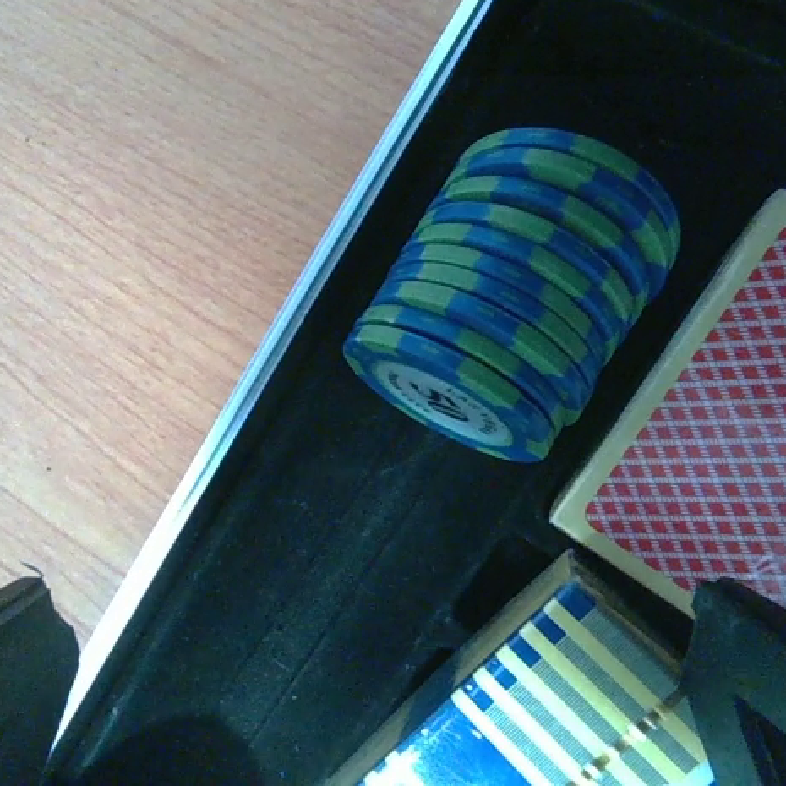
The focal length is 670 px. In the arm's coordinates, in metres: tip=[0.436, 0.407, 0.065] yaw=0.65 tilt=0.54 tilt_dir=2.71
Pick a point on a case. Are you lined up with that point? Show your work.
Case: pixel (335, 550)
Spot straight below the gripper: (423, 561)
Error right in the image ≈ -0.019 m
Error up in the image ≈ 0.000 m
Image right, in the arm's axes = (cos(yaw), sin(yaw)) = (cos(0.65), sin(0.65)) = (0.796, 0.605)
Image up, in the arm's axes = (-sin(yaw), cos(yaw)) = (-0.605, 0.796)
Move = error right · image right + error up · image up = -0.019 · (0.796, 0.605) + 0.000 · (-0.605, 0.796) = (-0.015, -0.011) m
Goal = tip + move = (0.436, 0.407) + (-0.015, -0.011) = (0.421, 0.396) m
Length of the move = √((-0.015)² + (-0.011)²) = 0.019 m
Lined up (within 0.02 m)? 0.019 < 0.02, so yes
